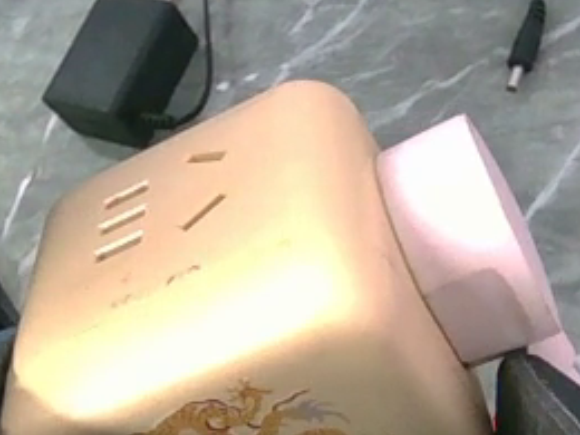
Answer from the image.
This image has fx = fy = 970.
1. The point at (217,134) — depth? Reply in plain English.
The distance between the lens and the point at (217,134) is 150mm.
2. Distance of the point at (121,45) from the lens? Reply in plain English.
The point at (121,45) lies at roughly 345mm from the camera.
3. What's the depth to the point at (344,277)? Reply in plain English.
The point at (344,277) is at a depth of 112mm.
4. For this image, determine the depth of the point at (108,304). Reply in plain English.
As far as I can tell, the point at (108,304) is 125mm from the camera.
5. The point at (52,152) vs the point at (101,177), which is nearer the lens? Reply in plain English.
Of the two, the point at (52,152) and the point at (101,177), the one nearest the camera is the point at (101,177).
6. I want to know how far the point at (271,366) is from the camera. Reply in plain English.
Relative to the camera, the point at (271,366) sits at a depth of 112mm.
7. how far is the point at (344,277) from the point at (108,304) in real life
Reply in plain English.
From the point at (108,304) to the point at (344,277) it is 33mm.
